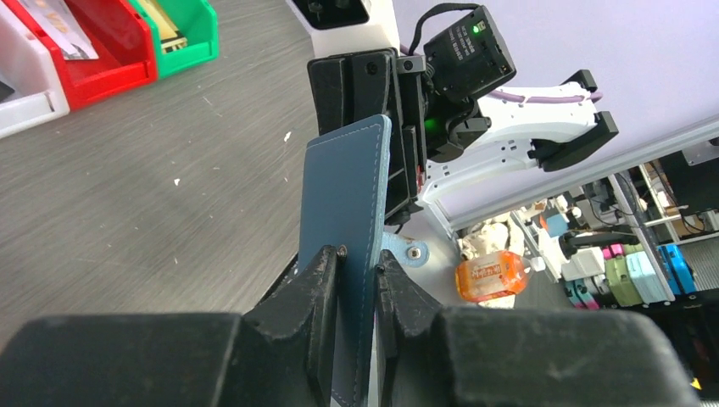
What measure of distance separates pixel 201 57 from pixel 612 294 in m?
4.995

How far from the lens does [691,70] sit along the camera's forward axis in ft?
2.090

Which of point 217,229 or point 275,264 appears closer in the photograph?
point 217,229

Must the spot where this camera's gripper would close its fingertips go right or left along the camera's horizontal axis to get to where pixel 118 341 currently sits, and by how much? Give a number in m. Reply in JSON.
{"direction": "left", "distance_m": 0.019}

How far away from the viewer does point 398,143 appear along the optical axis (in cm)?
23.7

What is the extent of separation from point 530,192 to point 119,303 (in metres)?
0.827

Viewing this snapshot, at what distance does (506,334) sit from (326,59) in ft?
0.716

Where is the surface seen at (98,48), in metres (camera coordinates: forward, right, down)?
(0.458, -0.329, -0.199)

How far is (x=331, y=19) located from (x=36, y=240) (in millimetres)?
352

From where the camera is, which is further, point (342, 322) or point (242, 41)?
point (242, 41)

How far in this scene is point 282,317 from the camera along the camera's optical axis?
0.251 ft

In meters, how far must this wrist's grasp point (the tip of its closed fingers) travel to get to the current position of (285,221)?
0.452

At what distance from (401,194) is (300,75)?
0.588m

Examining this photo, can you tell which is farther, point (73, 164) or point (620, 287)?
point (620, 287)

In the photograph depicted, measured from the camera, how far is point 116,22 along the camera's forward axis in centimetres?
43.8

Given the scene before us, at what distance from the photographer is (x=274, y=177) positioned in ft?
1.975

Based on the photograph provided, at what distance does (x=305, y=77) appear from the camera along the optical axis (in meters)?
0.767

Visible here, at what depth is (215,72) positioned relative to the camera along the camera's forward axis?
590mm

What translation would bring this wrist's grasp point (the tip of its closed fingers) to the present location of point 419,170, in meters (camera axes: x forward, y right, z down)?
(0.111, 0.045, -0.043)

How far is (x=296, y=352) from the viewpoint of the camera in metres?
0.046

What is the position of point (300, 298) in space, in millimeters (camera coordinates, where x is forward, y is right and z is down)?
(89, -14, 23)

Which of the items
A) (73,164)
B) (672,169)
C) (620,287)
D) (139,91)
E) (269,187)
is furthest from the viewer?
(620,287)

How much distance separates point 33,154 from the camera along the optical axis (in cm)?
37.2

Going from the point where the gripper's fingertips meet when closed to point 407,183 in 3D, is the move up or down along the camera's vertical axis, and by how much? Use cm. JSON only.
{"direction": "up", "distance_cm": 3.3}

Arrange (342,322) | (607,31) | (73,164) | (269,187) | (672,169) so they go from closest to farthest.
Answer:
(342,322)
(73,164)
(269,187)
(607,31)
(672,169)

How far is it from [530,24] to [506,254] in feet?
1.584

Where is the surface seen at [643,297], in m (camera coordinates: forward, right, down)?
(4.123, 3.244, 1.039)
